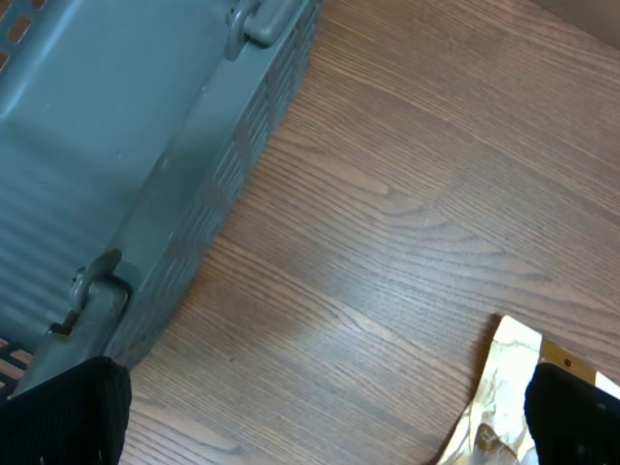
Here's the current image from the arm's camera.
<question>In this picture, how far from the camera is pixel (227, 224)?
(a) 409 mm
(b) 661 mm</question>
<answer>a</answer>
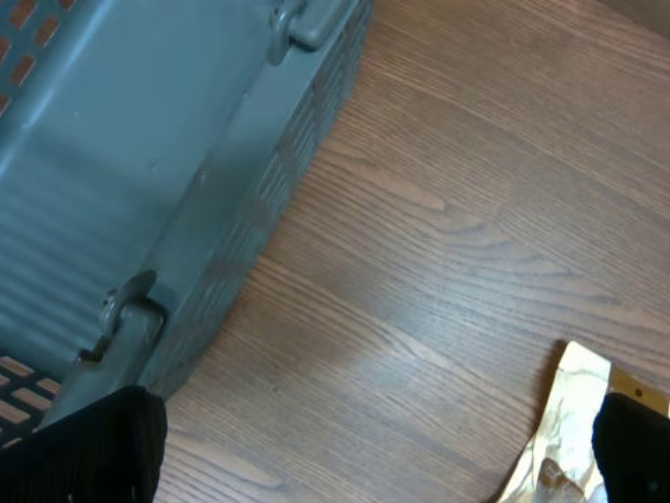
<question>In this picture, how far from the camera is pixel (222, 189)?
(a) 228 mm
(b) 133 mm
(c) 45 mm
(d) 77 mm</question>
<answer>a</answer>
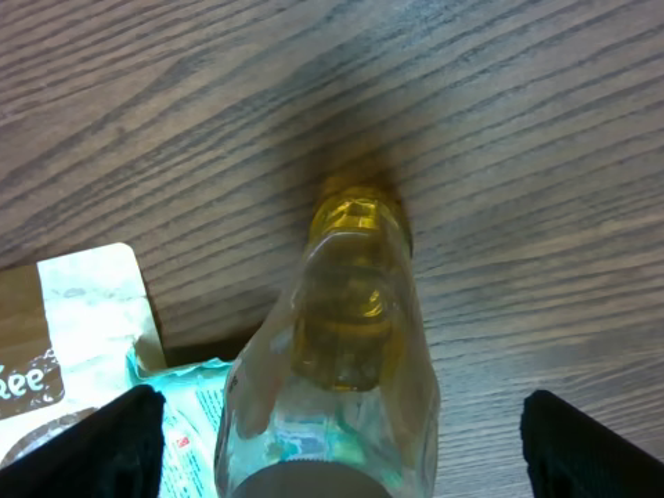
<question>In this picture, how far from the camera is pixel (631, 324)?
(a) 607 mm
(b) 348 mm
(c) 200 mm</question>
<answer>c</answer>
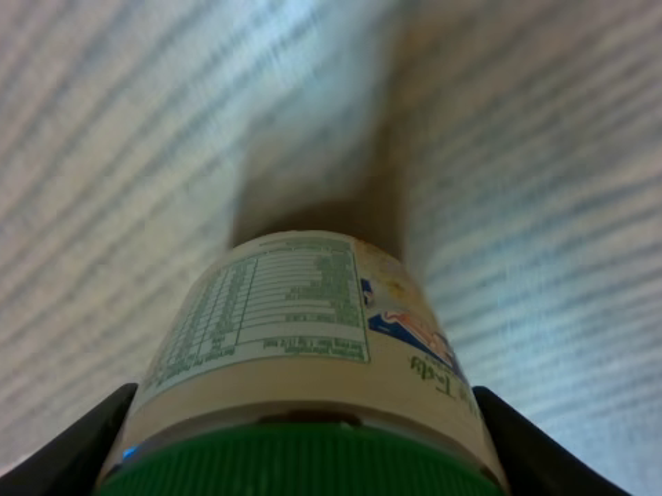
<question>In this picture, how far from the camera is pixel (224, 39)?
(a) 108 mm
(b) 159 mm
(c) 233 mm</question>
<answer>a</answer>
